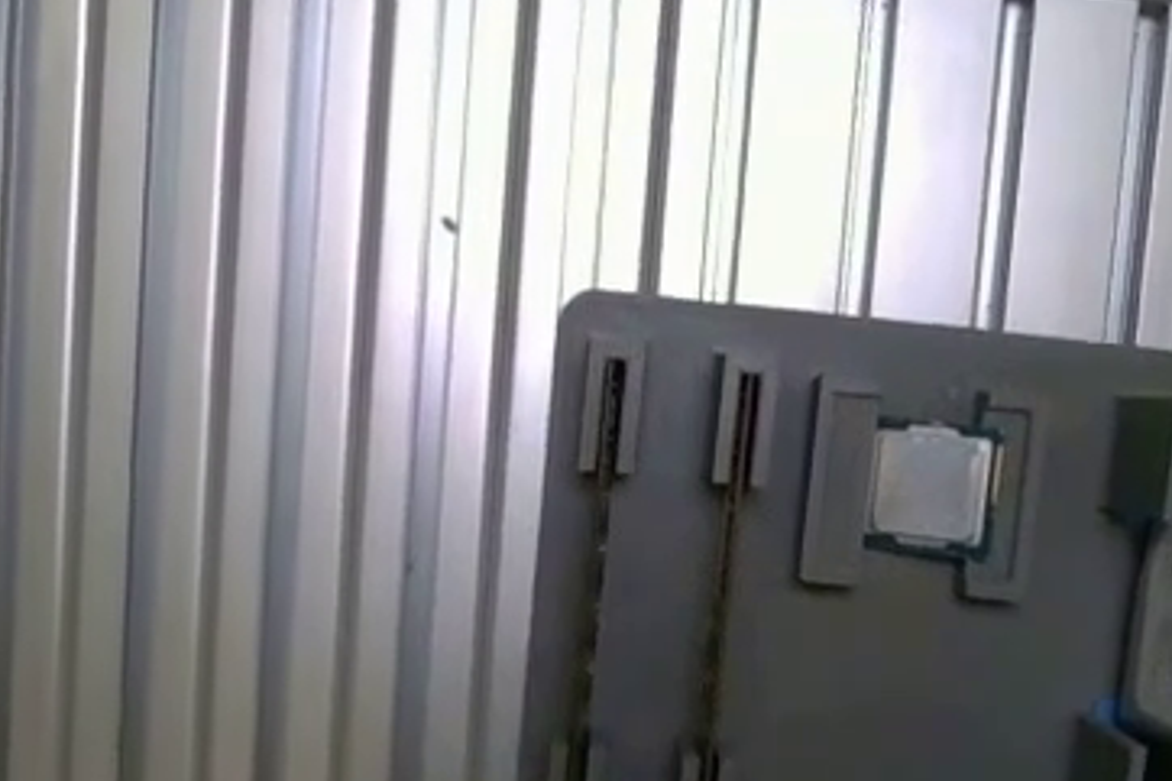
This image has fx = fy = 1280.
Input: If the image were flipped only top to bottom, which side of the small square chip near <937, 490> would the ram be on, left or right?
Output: left
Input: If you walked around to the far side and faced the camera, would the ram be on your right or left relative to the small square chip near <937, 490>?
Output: right
